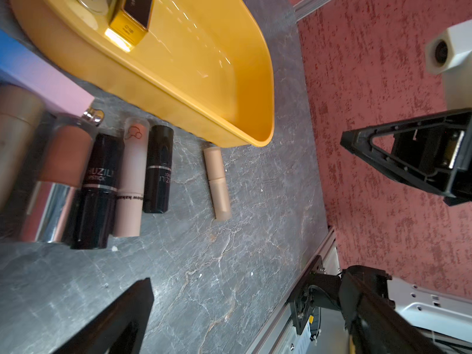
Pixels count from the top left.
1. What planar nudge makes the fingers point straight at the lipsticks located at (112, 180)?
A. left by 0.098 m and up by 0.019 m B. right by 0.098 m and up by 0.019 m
A
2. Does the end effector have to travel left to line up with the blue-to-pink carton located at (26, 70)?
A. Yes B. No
A
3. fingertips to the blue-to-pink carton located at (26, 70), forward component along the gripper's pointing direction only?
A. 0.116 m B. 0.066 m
B
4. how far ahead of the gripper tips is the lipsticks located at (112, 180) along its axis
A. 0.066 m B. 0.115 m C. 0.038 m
A
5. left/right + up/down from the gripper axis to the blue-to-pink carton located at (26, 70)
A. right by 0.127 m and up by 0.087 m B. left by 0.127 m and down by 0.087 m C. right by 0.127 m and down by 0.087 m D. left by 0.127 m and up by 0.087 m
D
